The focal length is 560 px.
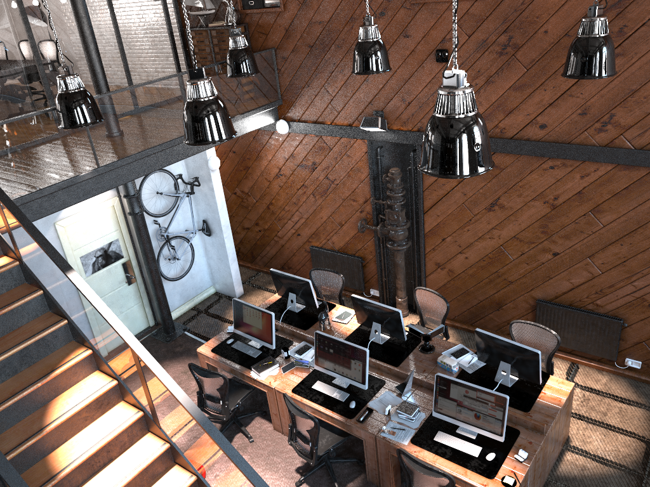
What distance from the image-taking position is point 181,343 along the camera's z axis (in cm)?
862

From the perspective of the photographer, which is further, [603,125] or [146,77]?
[146,77]

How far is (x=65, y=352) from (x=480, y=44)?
209 inches

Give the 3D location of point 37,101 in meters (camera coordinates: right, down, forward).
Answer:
(-3.78, -1.87, 7.41)

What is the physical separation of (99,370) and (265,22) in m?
5.38

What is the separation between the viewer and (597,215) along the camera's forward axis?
21.0 ft

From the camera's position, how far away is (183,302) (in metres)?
9.42

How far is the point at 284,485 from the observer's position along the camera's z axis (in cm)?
606

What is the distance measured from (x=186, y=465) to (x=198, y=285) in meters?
5.22

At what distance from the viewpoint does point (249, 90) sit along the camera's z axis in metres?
7.87

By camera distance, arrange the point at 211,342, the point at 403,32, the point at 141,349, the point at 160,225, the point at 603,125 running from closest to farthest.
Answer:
the point at 141,349 < the point at 603,125 < the point at 403,32 < the point at 211,342 < the point at 160,225

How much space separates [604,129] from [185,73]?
191 inches

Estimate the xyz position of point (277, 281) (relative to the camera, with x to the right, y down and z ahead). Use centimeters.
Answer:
(-65, 53, 774)

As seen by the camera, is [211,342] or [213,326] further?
[213,326]

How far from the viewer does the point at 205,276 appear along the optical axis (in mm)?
9720

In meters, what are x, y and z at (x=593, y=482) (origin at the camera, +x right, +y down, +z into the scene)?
(2.72, 2.42, 5.69)

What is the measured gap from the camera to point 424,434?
552cm

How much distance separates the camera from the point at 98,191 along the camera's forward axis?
6.39 m

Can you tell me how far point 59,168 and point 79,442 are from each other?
2.87 m

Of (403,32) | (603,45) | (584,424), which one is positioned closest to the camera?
(603,45)

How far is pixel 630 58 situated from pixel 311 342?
466cm

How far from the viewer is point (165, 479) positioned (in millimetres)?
4593
